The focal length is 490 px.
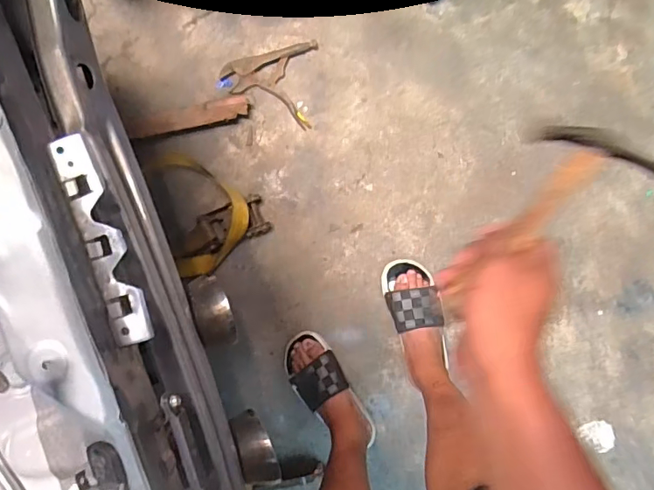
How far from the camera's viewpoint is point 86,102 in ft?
1.860

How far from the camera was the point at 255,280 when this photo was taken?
1.067 metres

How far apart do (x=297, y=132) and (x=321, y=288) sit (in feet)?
1.118

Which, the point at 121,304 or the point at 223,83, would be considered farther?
the point at 223,83

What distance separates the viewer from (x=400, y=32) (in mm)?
1019

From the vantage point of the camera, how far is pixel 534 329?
1.189 feet

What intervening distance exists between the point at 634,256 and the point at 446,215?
398 mm

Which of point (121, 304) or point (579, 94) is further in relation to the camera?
point (579, 94)

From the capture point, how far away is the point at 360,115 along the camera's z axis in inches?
41.48

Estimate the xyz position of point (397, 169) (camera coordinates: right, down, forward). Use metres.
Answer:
(0.150, -0.162, 1.047)

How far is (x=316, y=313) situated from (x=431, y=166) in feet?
1.322

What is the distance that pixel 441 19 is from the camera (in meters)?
1.008

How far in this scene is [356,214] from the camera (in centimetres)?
106.0

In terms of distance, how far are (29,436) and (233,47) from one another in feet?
2.652

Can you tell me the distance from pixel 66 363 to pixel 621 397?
42.61 inches

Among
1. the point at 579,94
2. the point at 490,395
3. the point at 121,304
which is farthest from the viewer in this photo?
the point at 579,94

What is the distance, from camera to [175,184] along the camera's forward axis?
3.376ft

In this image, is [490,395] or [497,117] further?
[497,117]

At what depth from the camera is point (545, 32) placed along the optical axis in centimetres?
101.1

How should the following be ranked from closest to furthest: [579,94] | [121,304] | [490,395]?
[490,395]
[121,304]
[579,94]

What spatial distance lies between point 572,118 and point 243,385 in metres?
0.891

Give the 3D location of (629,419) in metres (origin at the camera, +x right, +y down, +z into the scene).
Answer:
(0.648, 0.374, 1.051)

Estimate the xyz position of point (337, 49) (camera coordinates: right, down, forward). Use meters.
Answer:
(0.023, -0.416, 1.044)
